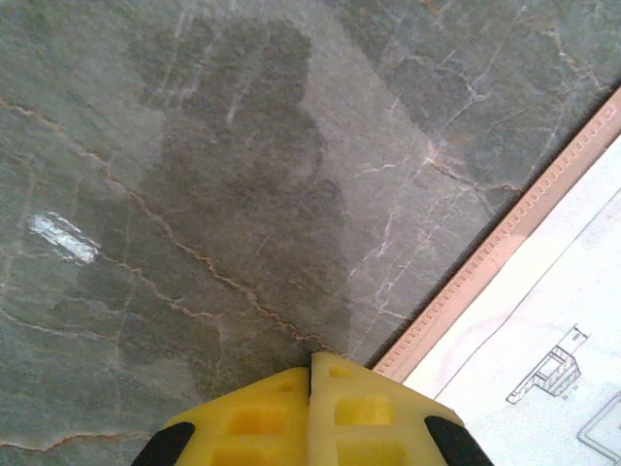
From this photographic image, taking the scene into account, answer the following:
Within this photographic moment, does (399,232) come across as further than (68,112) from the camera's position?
Yes

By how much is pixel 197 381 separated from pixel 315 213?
4.8 cm

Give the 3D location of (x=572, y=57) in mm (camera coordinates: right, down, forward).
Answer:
(55, -36, 78)

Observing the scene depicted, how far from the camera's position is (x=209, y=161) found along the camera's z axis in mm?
71

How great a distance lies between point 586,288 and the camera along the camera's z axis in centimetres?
10.0

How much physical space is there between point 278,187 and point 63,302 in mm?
49

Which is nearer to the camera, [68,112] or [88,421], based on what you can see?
[68,112]

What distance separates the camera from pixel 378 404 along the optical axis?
0.222 feet

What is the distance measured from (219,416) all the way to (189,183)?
0.042 meters

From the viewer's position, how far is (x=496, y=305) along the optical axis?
9.6 cm

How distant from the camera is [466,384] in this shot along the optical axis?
0.104 metres

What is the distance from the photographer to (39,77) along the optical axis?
6.2 centimetres

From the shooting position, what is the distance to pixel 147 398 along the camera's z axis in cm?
8.7

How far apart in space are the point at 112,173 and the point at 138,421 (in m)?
0.058

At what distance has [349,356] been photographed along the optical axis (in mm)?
94

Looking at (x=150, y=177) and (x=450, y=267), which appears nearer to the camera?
(x=150, y=177)

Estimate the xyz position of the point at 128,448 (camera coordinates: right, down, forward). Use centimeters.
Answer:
(-4.2, 5.1, 9.1)

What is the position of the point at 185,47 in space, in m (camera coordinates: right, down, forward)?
(-0.020, -0.032, 0.064)

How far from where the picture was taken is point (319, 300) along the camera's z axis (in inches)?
3.40

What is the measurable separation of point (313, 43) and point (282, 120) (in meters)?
0.015

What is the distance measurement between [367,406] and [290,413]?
0.54 inches
